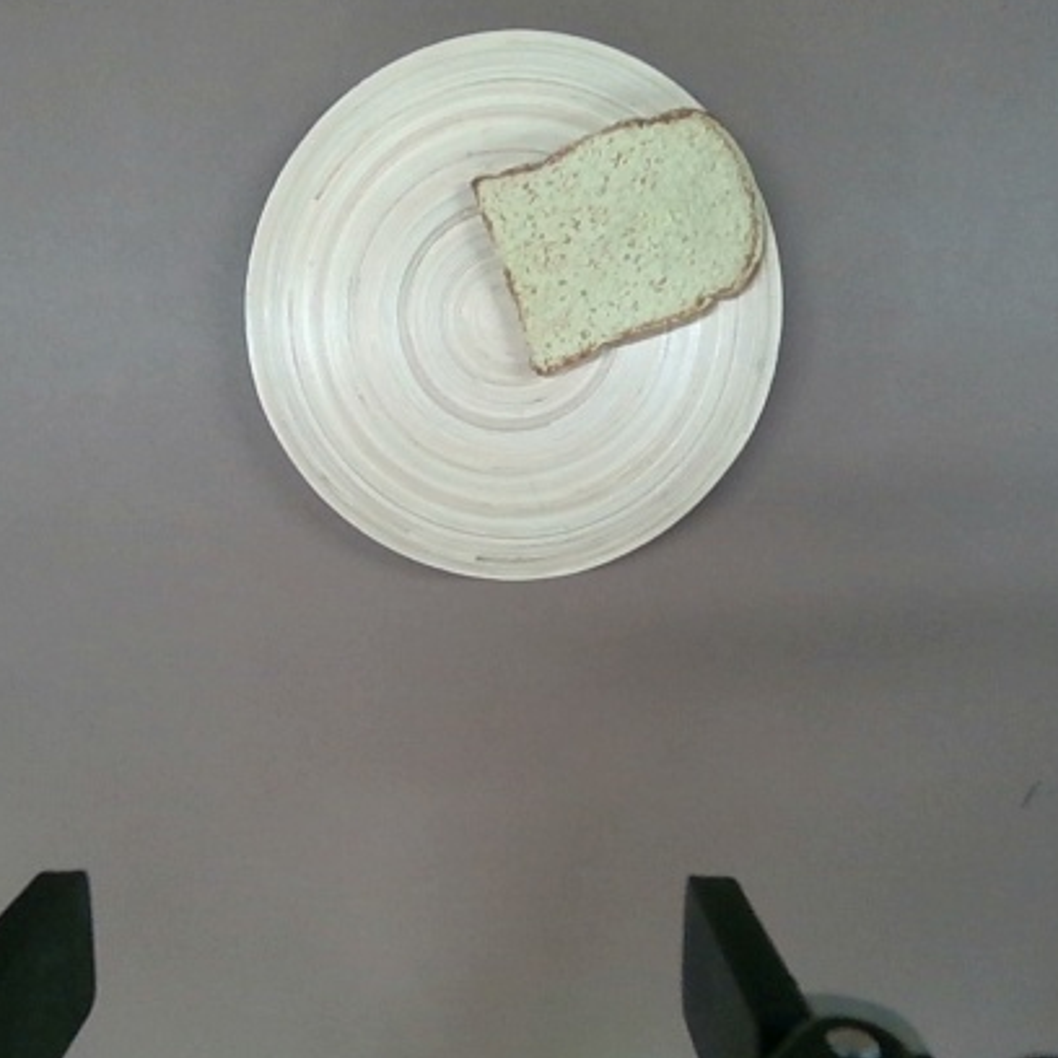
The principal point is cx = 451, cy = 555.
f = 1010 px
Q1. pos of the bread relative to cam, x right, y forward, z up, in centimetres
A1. 9.7, 55.5, 17.8

